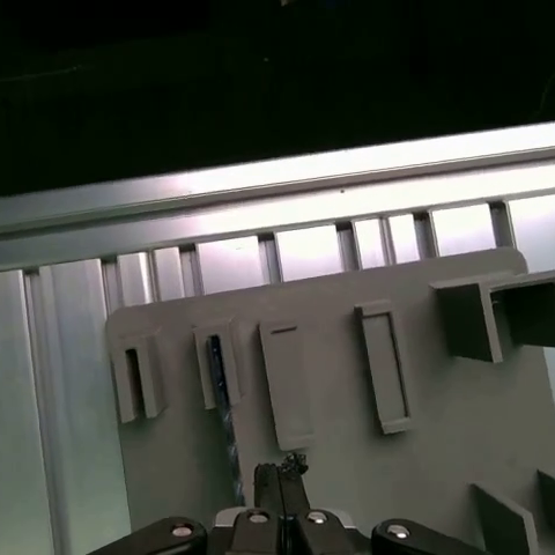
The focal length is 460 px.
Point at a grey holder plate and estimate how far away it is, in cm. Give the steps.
Location: (400, 375)
Endpoints: (124, 458), (552, 401)
Size in the image = √((552 − 124)² + (458 − 401)²) = 432 px
Real size ≈ 20.7 cm
Depth = focal length × real size / size in the image = 460 × 20.7 / 432 = 22.0 cm
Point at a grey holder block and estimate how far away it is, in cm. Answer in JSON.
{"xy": [516, 309], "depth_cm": 21.4}
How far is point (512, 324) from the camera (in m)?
0.218
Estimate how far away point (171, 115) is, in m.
0.948
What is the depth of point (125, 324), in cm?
22.0
